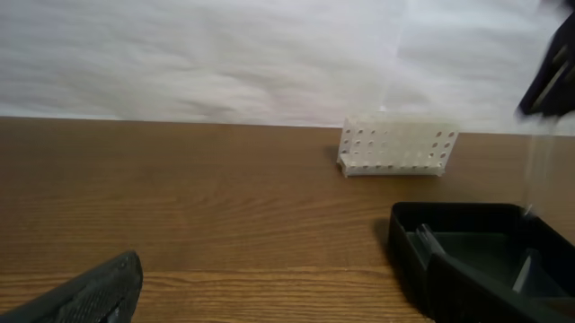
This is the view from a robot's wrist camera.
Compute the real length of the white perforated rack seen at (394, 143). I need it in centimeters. 18.6 centimeters
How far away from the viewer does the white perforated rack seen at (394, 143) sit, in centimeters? 46.1 centimeters
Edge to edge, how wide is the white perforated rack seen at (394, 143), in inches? 3.9 inches
